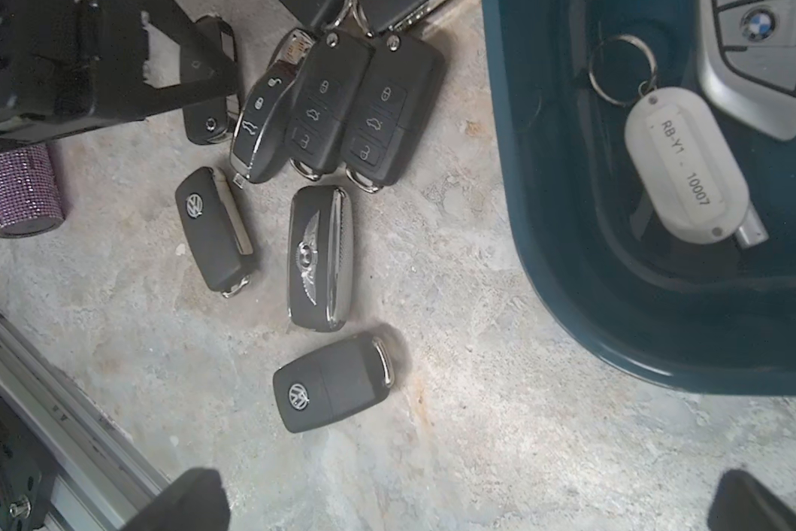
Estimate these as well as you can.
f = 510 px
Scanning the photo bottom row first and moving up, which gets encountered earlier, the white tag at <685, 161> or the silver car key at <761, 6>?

the white tag

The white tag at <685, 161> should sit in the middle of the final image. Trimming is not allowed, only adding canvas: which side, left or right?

right

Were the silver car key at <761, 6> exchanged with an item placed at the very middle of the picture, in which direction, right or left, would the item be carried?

right

